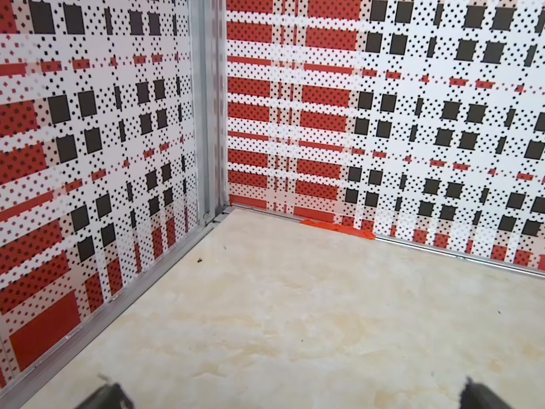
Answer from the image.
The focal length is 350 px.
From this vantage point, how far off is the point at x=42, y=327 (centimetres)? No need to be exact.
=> 35 centimetres
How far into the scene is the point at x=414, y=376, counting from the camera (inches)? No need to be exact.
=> 11 inches
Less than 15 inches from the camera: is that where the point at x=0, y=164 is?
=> Yes
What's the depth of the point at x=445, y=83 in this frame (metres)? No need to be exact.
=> 0.43 metres
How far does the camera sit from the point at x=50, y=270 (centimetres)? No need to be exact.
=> 34 centimetres
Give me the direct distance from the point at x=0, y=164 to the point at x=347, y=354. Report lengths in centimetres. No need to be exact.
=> 32 centimetres
